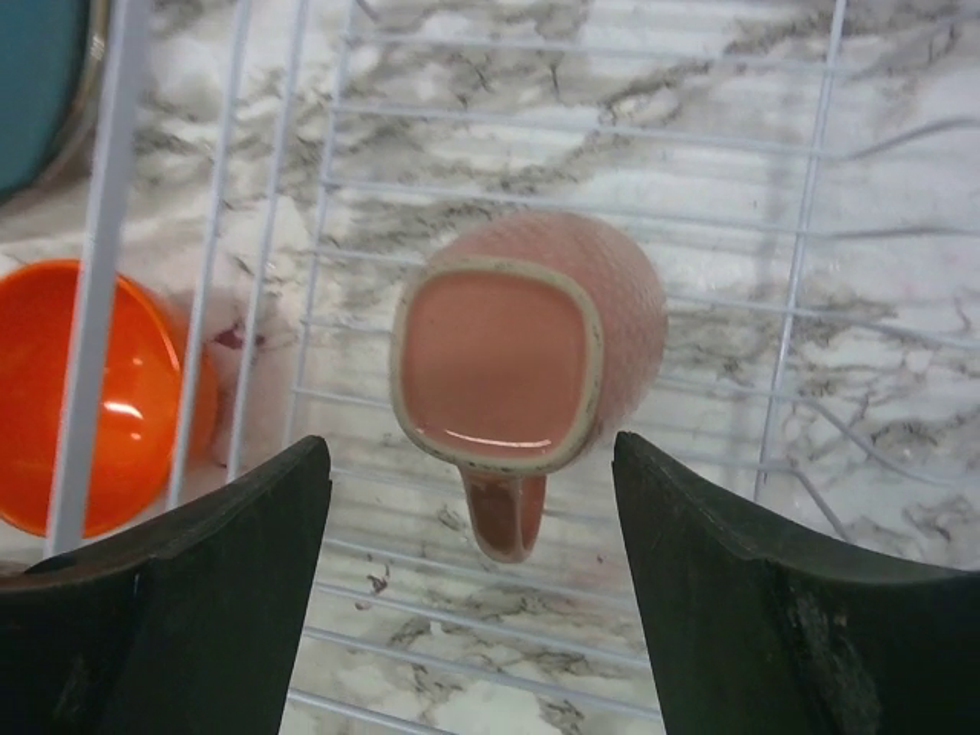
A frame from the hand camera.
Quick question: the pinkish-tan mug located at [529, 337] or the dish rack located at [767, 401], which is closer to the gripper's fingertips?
The pinkish-tan mug

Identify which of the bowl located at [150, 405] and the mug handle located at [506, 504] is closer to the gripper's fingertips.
The mug handle

